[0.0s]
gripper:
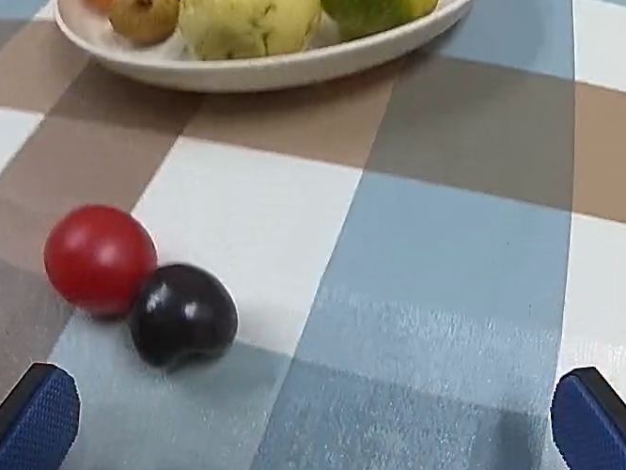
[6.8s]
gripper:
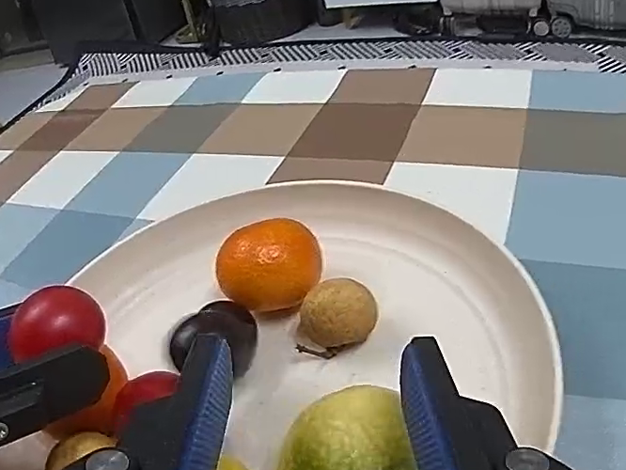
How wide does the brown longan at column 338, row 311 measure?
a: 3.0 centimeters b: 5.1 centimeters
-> a
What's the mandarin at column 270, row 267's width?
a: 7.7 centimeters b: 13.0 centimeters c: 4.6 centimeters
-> c
